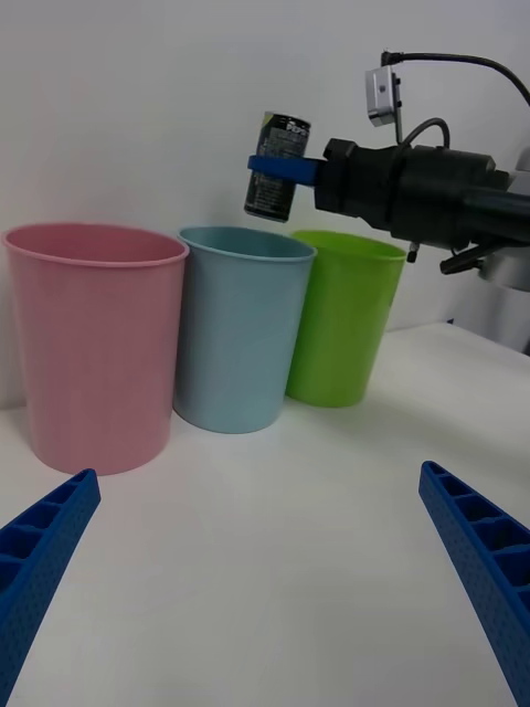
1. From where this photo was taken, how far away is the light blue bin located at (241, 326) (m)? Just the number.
0.447
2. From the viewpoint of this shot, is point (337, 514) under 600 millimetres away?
yes
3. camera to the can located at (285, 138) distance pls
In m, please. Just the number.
0.400
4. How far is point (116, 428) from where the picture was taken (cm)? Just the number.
40.0
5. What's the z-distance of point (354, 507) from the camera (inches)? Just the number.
16.2
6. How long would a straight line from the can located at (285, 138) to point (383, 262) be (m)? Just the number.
0.186
